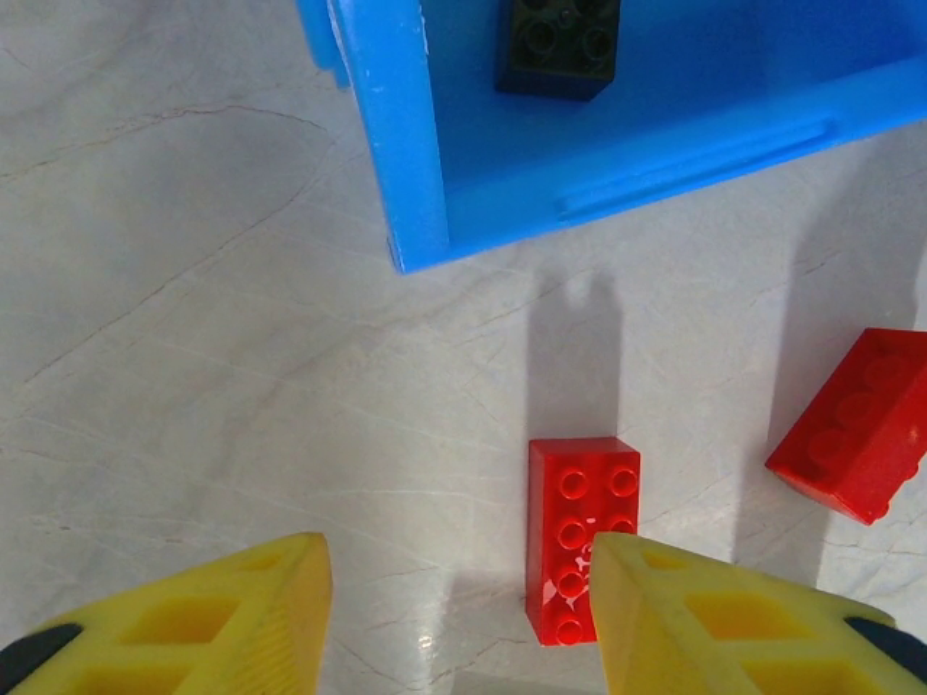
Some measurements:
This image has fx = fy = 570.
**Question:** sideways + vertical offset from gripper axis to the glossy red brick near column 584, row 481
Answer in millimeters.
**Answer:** 39 right and 39 down

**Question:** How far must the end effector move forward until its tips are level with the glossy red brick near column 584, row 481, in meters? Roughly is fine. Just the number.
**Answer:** 0.07

